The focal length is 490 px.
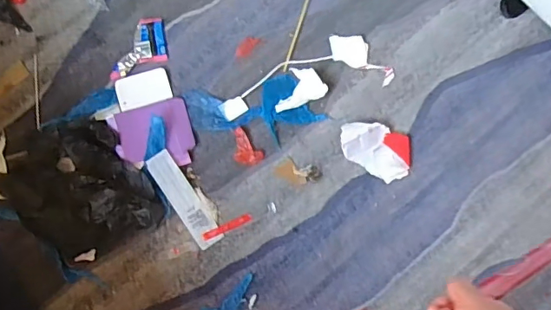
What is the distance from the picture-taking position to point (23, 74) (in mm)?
905

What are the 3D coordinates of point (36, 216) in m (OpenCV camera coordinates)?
(-0.426, 0.111, 0.846)

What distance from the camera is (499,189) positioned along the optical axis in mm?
942

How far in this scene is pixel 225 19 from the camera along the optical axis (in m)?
0.954

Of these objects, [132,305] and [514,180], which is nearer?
[132,305]

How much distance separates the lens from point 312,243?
90.8cm

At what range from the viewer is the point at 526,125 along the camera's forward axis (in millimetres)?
963

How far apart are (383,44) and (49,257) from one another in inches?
29.38

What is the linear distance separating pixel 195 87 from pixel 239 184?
20.2 cm

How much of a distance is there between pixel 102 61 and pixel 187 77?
0.551ft

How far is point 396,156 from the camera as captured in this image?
3.061 ft

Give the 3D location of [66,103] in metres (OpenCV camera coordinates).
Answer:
(-0.400, -0.099, 0.908)

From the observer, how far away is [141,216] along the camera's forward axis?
2.863 ft

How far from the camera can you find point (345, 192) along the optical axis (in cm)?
92.4

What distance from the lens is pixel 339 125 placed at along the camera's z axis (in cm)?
93.6

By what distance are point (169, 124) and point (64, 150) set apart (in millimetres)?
195

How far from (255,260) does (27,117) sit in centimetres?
50.6

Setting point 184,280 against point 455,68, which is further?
point 455,68

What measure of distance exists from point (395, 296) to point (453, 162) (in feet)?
0.874

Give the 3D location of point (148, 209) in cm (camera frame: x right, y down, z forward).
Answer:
(-22.9, 10.0, 87.3)
